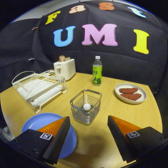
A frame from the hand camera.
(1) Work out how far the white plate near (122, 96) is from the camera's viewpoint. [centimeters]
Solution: The camera is 32.8 cm from the white plate near (122, 96).
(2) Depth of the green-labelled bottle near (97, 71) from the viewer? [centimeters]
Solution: Estimated at 43.6 cm.
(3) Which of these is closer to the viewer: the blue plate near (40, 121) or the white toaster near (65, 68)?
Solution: The blue plate, by the look of it.
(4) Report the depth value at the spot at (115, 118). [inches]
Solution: About 4.5 in from the camera.
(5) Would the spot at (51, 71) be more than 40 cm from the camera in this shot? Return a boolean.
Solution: True
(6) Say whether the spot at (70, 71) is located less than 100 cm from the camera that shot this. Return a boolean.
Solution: True
